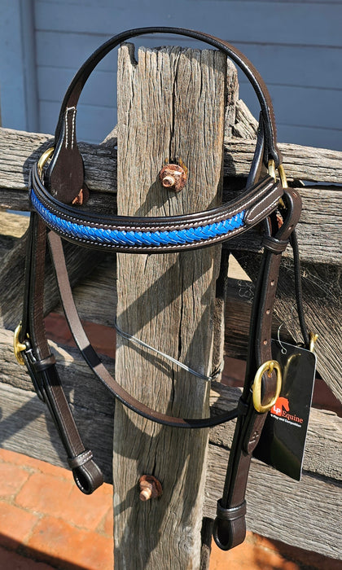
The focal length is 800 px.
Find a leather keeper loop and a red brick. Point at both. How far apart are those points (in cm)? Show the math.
Leather keeper loop: at (230, 526), depth ≈ 81.8 cm
Red brick: at (45, 494), depth ≈ 163.0 cm
Gap in the image plane ≈ 36.2 cm
Depth gap = 163.0 − 81.8 = 81.2 cm
Total distance = √(gap in the image plane² + depth gap²) = √(36.2² + 81.2²) = 88.9 cm
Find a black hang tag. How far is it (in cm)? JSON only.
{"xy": [289, 411], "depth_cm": 82.2}
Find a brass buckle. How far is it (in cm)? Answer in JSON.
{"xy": [258, 385], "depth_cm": 76.7}
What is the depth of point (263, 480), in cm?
90.5
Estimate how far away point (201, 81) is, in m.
0.74
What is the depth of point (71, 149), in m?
0.82
